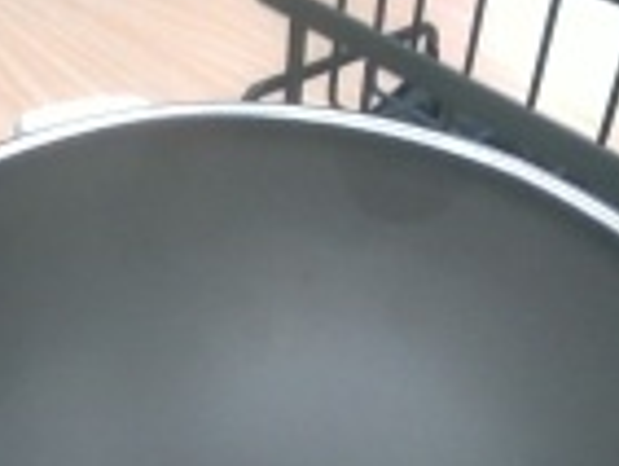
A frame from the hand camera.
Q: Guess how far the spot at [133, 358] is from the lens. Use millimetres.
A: 102mm
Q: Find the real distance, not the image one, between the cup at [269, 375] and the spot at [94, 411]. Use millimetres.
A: 20mm
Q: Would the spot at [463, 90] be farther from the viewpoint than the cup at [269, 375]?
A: yes
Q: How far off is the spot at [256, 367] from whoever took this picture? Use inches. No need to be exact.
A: 4in
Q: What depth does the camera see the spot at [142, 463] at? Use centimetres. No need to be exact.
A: 11cm
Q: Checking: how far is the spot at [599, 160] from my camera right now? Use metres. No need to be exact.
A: 0.22m
